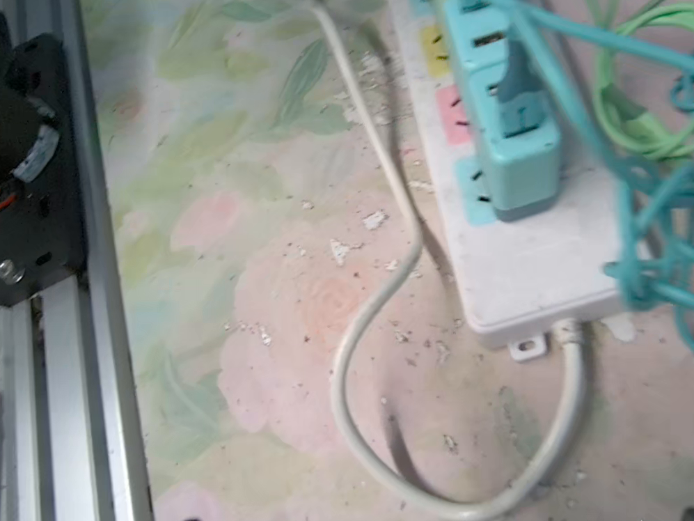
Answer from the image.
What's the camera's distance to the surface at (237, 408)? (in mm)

approximately 240 mm

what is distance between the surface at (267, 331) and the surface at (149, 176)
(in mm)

approximately 136 mm

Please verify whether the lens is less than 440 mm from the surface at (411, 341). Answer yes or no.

yes

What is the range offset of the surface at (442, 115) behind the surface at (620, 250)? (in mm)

approximately 62 mm

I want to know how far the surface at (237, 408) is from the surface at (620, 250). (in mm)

approximately 186 mm

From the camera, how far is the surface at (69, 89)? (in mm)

approximately 379 mm

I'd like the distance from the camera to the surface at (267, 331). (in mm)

approximately 250 mm

